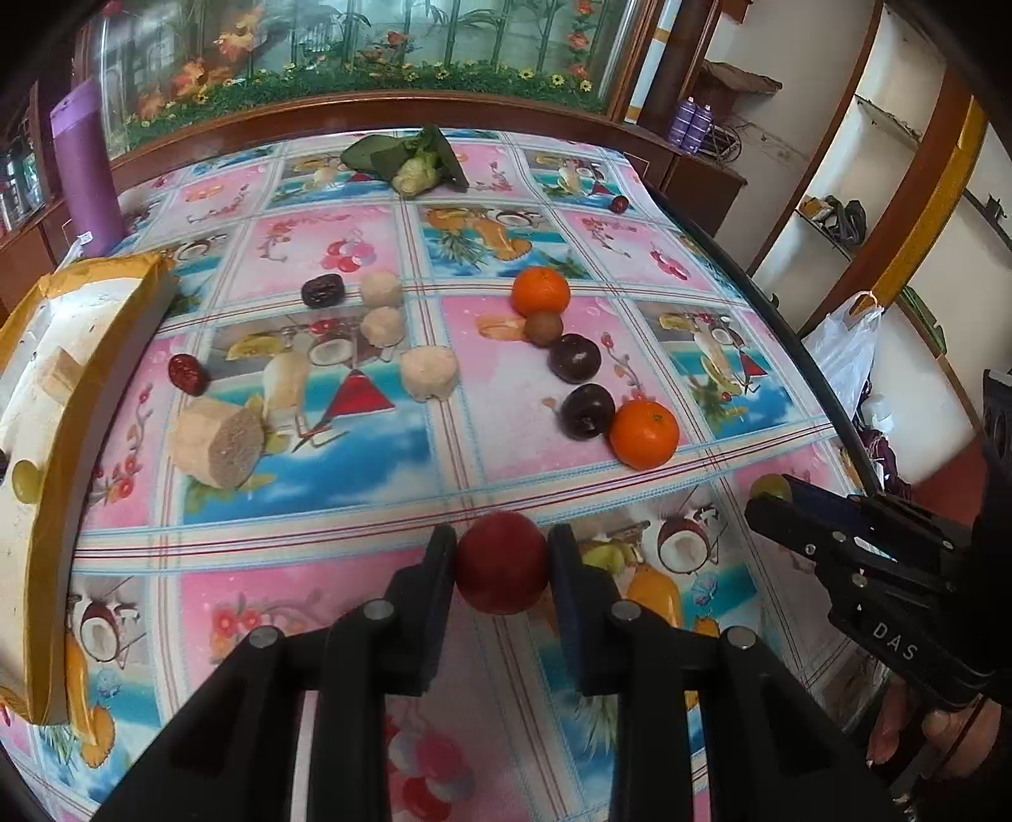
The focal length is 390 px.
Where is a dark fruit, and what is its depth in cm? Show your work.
Location: (574, 358)
Edge pixels: (551, 346), (597, 371)
Size in pixels = sqrt((597 - 551)**2 + (371 - 346)**2) = 52 px
Actual size ~ 2.8 cm
Distance = focal length * actual size / size in pixels = 390 * 2.8 / 52 = 21.0 cm
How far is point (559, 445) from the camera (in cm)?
18.8
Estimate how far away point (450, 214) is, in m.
0.299
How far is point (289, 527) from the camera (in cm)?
14.1
